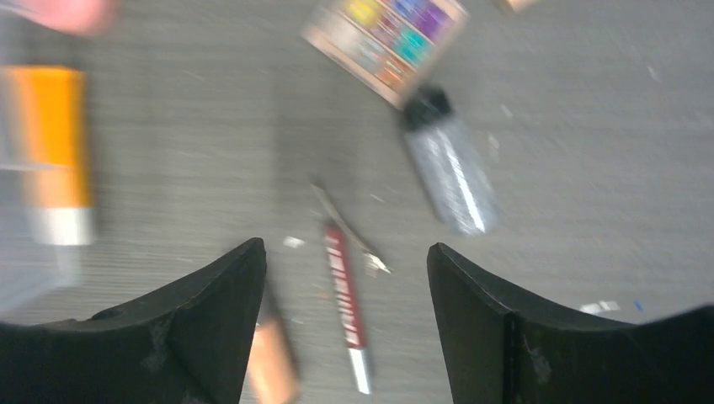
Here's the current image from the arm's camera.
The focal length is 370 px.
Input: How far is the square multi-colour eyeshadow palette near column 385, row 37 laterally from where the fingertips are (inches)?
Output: right: 0.9 in
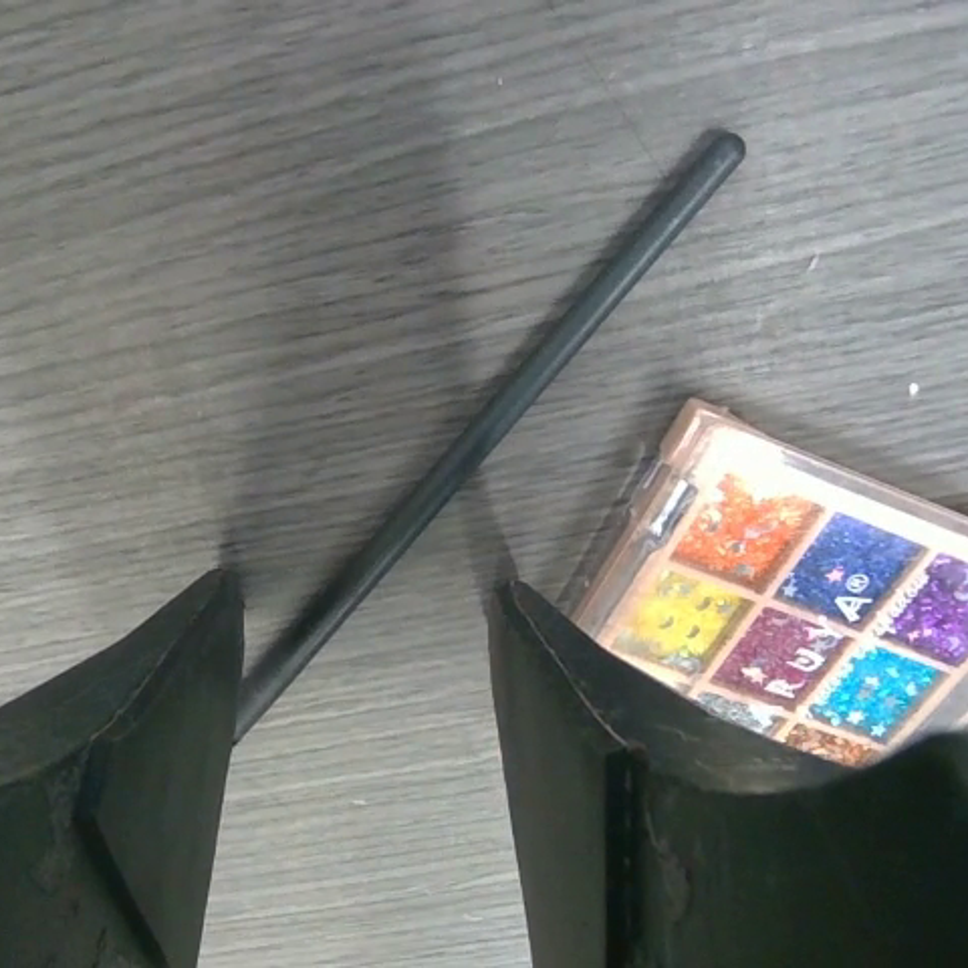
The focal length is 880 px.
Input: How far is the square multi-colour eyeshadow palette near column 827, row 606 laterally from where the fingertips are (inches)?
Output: right: 3.0 in
